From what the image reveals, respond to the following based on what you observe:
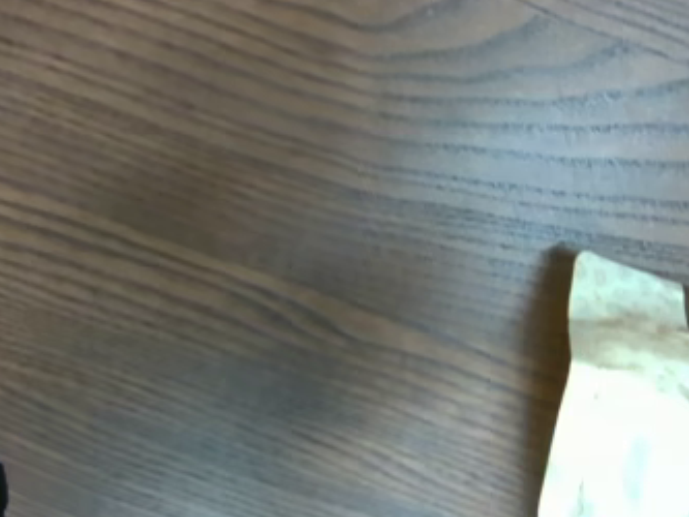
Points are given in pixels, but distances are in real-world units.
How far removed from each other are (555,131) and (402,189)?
0.199 ft

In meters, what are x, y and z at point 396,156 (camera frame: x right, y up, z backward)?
(0.019, 0.038, -0.250)

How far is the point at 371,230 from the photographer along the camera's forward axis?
254mm

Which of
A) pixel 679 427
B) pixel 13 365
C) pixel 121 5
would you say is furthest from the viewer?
pixel 13 365

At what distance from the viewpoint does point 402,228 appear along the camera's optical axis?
254 millimetres

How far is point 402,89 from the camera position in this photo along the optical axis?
0.247m

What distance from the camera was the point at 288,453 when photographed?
26.7cm

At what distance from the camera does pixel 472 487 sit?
0.266 metres

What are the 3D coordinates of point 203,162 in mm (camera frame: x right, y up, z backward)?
(-53, 36, -253)

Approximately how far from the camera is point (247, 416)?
266mm

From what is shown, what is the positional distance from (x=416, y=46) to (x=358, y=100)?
29 mm

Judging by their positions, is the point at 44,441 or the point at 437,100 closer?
the point at 437,100

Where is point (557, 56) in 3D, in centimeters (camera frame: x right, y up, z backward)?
(7.8, 7.4, -24.3)

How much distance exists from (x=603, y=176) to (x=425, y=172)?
6.7 cm

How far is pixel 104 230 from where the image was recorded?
25.8cm

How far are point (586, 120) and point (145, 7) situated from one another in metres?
0.168

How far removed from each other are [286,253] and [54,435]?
11.9 centimetres

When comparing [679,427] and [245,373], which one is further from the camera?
[245,373]

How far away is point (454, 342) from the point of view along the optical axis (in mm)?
259

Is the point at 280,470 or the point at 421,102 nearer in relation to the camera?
the point at 421,102

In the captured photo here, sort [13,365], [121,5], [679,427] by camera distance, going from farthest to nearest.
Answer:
[13,365], [121,5], [679,427]

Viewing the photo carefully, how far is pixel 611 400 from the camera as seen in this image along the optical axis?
0.225 metres

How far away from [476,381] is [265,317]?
0.085m
